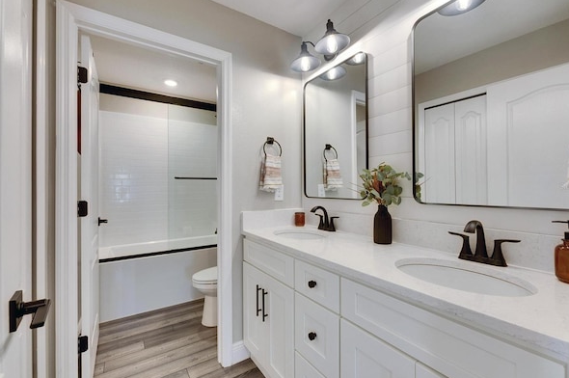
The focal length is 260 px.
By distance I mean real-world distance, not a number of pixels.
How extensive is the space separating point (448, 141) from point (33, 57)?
1938 millimetres

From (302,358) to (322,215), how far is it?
936 millimetres

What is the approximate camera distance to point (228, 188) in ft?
5.83

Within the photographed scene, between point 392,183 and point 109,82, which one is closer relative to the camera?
point 392,183

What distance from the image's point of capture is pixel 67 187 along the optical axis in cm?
128

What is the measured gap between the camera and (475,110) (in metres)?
1.13

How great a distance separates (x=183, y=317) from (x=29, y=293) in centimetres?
160

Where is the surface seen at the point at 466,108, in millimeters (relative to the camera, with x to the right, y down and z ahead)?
(831, -369, 1160)

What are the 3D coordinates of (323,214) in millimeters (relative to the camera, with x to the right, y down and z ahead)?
(294, 191, 1917)

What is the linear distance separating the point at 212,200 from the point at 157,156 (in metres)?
0.87

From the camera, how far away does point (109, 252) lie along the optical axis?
2.81 m

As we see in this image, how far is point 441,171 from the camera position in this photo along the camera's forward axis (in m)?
1.26

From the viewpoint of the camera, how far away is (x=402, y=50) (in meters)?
1.42

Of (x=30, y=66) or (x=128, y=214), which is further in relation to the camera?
(x=128, y=214)

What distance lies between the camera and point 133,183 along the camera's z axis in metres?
3.03

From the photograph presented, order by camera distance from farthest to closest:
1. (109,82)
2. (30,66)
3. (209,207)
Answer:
(209,207) > (109,82) > (30,66)

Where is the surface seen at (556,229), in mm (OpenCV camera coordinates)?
(991, 145, 927)

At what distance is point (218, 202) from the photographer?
71.4 inches

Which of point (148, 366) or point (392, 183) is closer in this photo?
point (392, 183)

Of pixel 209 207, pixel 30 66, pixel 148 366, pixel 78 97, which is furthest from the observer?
pixel 209 207

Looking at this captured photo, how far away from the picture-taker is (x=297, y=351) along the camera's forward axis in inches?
50.9

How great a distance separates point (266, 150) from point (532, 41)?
150 centimetres

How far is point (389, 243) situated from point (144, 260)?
7.58 feet
